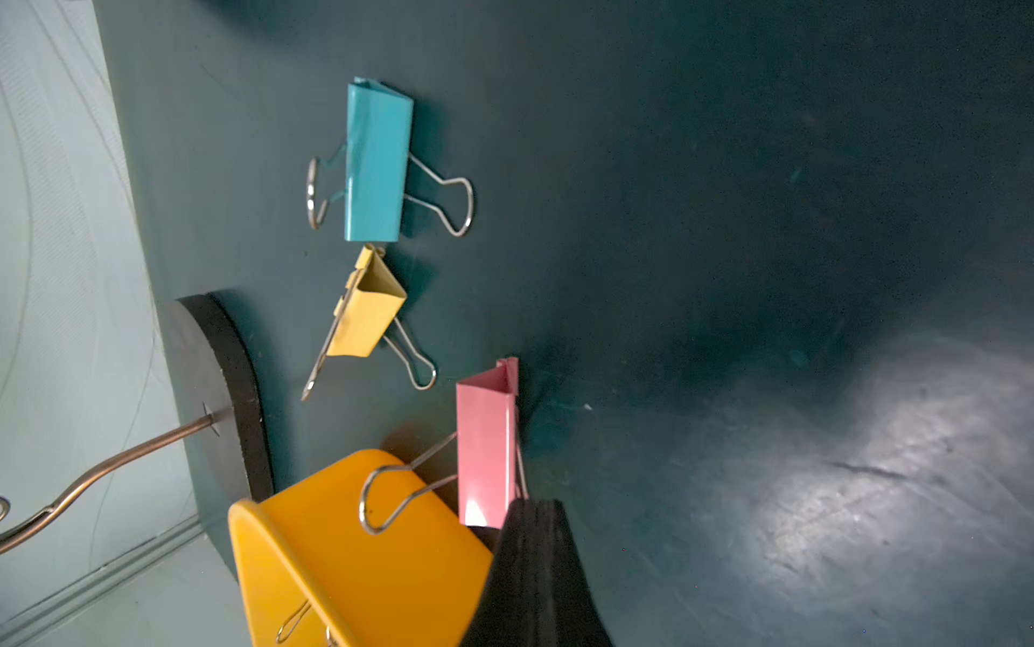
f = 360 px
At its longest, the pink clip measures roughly 5.1 centimetres.
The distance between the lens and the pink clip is 11.8 centimetres.
